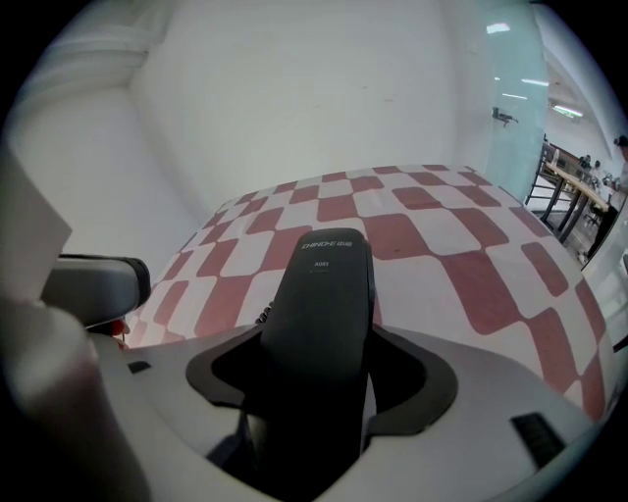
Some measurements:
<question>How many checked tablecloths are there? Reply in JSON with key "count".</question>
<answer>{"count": 1}</answer>
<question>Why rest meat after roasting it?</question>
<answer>Resting lets the juices redistribute so the meat stays moist when cut.</answer>
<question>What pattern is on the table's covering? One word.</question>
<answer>Checkered</answer>
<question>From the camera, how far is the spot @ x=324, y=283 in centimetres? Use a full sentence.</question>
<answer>The spot @ x=324, y=283 has a depth from the camera of 9.7 cm.</answer>
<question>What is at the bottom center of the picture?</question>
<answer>a black gripper part</answer>
